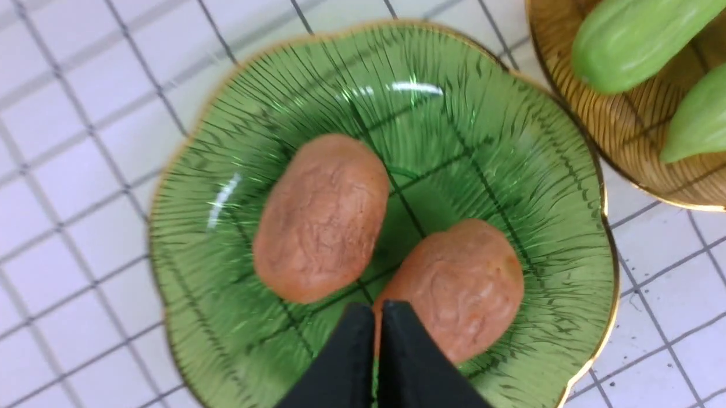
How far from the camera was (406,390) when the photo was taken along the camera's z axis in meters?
0.080

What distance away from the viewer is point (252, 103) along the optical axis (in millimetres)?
281

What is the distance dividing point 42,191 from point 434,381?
0.316m

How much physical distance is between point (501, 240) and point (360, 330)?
6.94 inches

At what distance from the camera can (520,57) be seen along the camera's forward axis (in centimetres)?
30.7

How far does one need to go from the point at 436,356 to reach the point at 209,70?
26.9 cm

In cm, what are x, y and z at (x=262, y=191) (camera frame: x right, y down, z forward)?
(-5.9, -0.7, 31.0)

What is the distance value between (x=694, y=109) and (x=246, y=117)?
0.238 metres

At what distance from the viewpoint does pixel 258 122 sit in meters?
0.288

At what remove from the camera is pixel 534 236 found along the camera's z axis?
304 millimetres

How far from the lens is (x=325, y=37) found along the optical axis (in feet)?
0.882

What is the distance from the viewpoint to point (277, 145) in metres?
0.300

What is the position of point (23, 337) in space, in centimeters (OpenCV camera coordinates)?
(-20.8, 8.2, 32.4)

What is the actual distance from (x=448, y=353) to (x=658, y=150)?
17.5 cm

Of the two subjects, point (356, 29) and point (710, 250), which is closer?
point (356, 29)

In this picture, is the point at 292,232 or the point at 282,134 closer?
the point at 292,232

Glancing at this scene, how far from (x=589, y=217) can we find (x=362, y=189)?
0.418 ft

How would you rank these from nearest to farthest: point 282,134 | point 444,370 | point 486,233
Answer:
point 444,370 < point 486,233 < point 282,134

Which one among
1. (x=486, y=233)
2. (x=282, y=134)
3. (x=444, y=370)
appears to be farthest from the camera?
(x=282, y=134)

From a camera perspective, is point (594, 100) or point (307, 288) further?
point (594, 100)

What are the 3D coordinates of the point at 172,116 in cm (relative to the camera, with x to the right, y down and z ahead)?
(-11.4, -5.2, 31.6)

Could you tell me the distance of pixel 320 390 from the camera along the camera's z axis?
0.079 metres

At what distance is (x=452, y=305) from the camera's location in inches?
9.81
